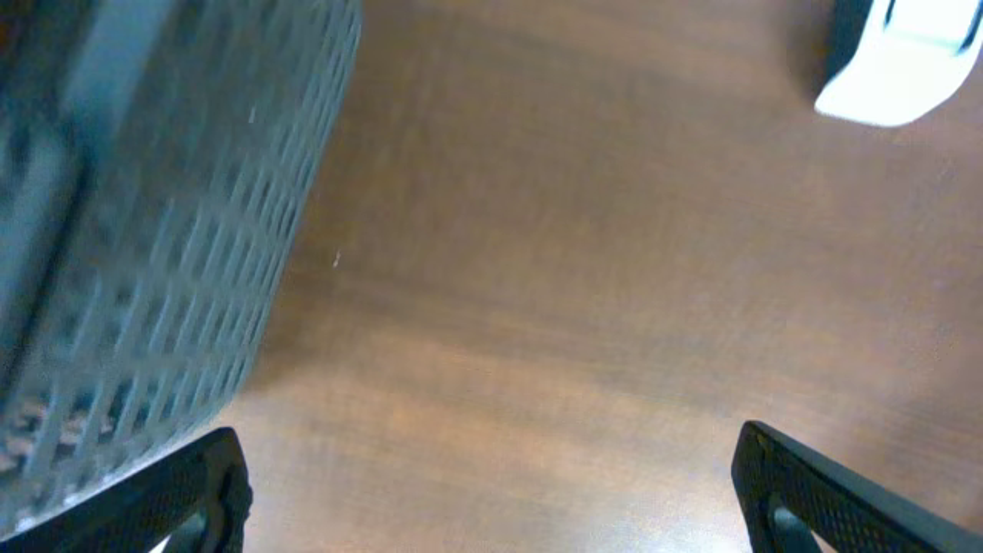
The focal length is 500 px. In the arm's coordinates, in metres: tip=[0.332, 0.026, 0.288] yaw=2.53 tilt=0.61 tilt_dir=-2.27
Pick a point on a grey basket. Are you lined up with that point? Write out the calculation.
Grey basket: at (172, 94)
Spot straight below the gripper: (470, 377)
Error right in the picture ≈ -0.099 m
Error up in the picture ≈ 0.099 m
Picture right, in the arm's axes = (cos(yaw), sin(yaw)) = (cos(2.53), sin(2.53)) = (-0.819, 0.574)
Picture up, in the arm's axes = (-sin(yaw), cos(yaw)) = (-0.574, -0.819)
Move = error right * picture right + error up * picture up = -0.099 * (-0.819, 0.574) + 0.099 * (-0.574, -0.819) = (0.024, -0.138) m
Goal = tip + move = (0.332, 0.026) + (0.024, -0.138) = (0.356, -0.112) m
Length of the move = sqrt(0.024^2 + (-0.138)^2) = 0.140 m
Lined up (within 0.02 m)? 0.140 >= 0.02, so no
